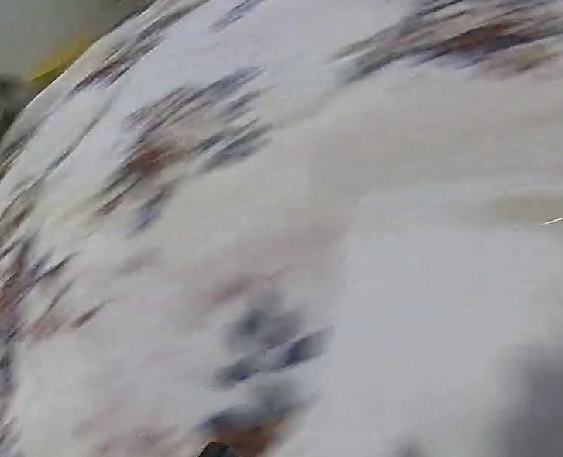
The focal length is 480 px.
<question>Which of the point at (x=520, y=397) and the bedspread near (x=255, y=113) is at the greater distance from the camera?
A. the point at (x=520, y=397)
B. the bedspread near (x=255, y=113)</question>
<answer>B. the bedspread near (x=255, y=113)</answer>
<question>Which of the point at (x=388, y=70) and the point at (x=221, y=94) is at the greater distance from the camera?
A. the point at (x=388, y=70)
B. the point at (x=221, y=94)</question>
<answer>B. the point at (x=221, y=94)</answer>
<question>Which of the point at (x=42, y=300) and the point at (x=166, y=372) is at the greater distance from the camera?
A. the point at (x=42, y=300)
B. the point at (x=166, y=372)</question>
<answer>A. the point at (x=42, y=300)</answer>
<question>Which of the point at (x=552, y=369) and the point at (x=441, y=131) is at the greater distance from the camera?
A. the point at (x=552, y=369)
B. the point at (x=441, y=131)</question>
<answer>B. the point at (x=441, y=131)</answer>
<question>Distance between the point at (x=388, y=70) and the bedspread near (x=255, y=113) please
A. 13cm
B. 9cm</question>
<answer>A. 13cm</answer>
<question>What is the Euclidean distance between the point at (x=552, y=369) and the point at (x=441, y=131)?
A. 20cm
B. 29cm
C. 41cm
D. 14cm</question>
<answer>A. 20cm</answer>
